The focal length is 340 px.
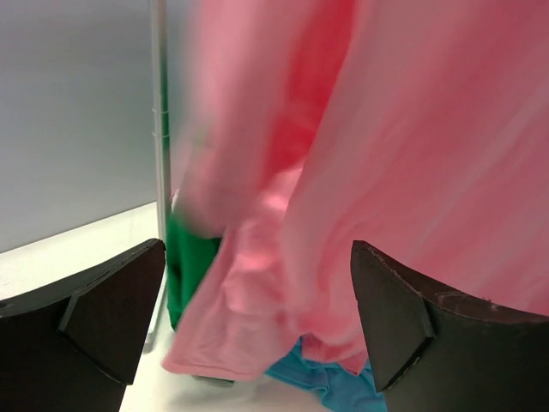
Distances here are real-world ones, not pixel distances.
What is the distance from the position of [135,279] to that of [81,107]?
561mm

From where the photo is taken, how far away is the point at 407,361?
87 mm

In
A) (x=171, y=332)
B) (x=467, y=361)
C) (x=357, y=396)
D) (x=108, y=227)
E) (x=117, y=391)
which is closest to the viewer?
(x=467, y=361)

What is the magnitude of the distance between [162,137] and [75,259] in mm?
308

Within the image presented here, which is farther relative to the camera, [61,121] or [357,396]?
[61,121]

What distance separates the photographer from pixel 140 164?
0.70 meters

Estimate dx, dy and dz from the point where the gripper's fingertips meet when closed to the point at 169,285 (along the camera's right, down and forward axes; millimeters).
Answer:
(-95, 61, 193)

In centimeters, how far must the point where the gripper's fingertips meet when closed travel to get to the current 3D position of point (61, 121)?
55.9

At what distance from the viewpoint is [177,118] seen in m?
0.69

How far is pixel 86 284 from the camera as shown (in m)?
0.09

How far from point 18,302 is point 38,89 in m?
0.57

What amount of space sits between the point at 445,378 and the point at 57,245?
711 millimetres

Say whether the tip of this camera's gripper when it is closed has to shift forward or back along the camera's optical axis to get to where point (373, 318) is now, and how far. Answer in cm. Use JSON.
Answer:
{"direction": "back", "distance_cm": 3.4}

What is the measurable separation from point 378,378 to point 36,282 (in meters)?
0.62

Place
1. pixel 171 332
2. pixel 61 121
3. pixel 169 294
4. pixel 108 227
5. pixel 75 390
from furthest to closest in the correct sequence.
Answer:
pixel 108 227 > pixel 61 121 > pixel 171 332 > pixel 169 294 > pixel 75 390

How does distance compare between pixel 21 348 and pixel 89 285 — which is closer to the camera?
pixel 21 348

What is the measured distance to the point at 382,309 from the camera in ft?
0.35

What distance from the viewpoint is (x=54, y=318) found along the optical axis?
75mm

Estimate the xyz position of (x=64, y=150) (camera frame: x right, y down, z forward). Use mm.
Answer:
(-358, -103, 587)

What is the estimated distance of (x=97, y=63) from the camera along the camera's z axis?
0.55 meters

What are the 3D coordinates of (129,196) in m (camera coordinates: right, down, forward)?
(-0.296, -0.028, 0.719)

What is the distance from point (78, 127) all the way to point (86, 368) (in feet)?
1.97

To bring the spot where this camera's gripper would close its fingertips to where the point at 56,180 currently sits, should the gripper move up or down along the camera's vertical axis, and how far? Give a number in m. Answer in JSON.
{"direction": "up", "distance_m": 0.069}

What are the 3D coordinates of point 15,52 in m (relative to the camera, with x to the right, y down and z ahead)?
(-0.363, -0.224, 0.478)

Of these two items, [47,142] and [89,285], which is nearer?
[89,285]

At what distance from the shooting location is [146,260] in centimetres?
12.8

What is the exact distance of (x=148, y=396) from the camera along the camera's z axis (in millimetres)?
440
